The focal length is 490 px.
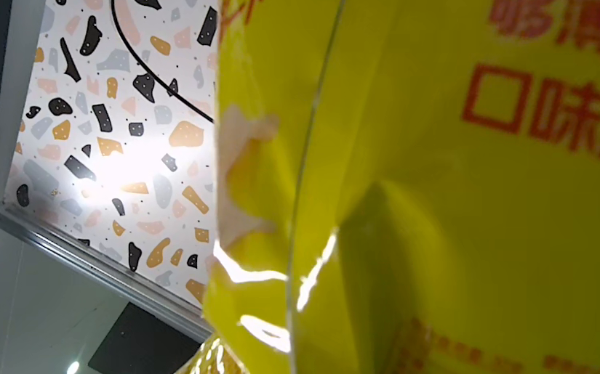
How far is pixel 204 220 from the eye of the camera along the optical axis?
2.645 ft

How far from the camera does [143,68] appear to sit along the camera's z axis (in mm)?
769

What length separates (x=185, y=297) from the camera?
863 millimetres

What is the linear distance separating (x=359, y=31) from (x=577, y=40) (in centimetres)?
2.8

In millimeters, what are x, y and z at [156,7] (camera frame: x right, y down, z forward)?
(-199, -237, 735)

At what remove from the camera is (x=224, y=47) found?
0.093 metres

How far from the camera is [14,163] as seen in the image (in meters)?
0.898

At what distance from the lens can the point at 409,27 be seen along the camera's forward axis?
6.4 centimetres

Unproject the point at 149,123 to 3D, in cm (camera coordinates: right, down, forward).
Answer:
(-22.7, -9.0, 79.0)

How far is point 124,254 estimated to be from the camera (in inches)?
34.69

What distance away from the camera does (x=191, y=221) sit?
2.671 feet

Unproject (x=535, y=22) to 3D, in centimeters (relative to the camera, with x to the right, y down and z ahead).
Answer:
(2.8, -1.8, 5.6)

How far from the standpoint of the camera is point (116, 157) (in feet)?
2.723
